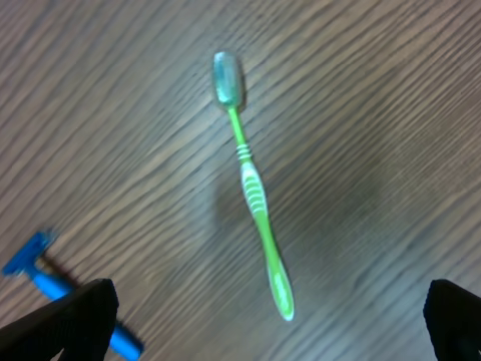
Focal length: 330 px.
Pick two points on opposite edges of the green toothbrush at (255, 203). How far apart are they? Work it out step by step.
Physical size ~ 19.2 cm
Endpoints: (220, 53), (282, 317)
Size in pixels = sqrt((282 - 220)**2 + (317 - 53)**2) = 271 px
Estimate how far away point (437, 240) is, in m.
0.231
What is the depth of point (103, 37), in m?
0.220
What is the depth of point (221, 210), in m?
0.231
